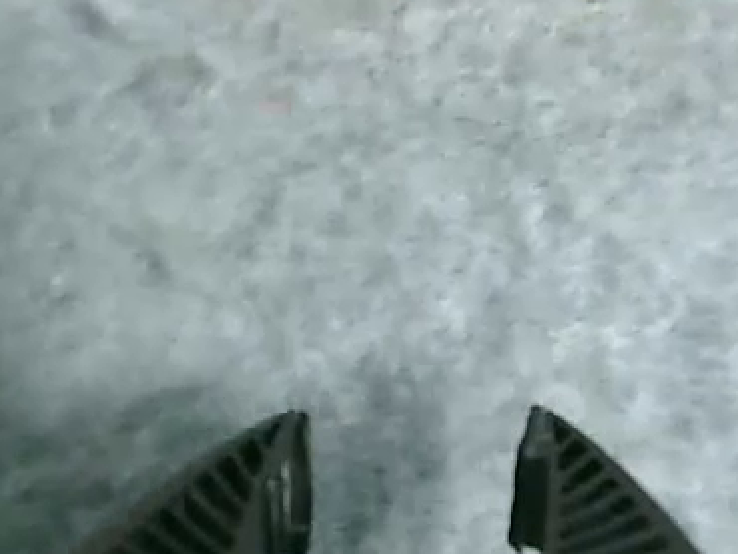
**The point at (503, 32) and the point at (252, 539): which is further from the camera?
(1) the point at (252, 539)
(2) the point at (503, 32)**
(2) the point at (503, 32)

**how far the point at (589, 94) from the point at (421, 272)
(1) 45 millimetres
(2) 70 millimetres
(3) 108 millimetres**
(1) 45 millimetres

**Roughly how far is the point at (170, 309) from the point at (252, 539) in the actual scene?
(1) 99 millimetres
(2) 21 millimetres
(3) 58 millimetres
(4) 35 millimetres**
(3) 58 millimetres

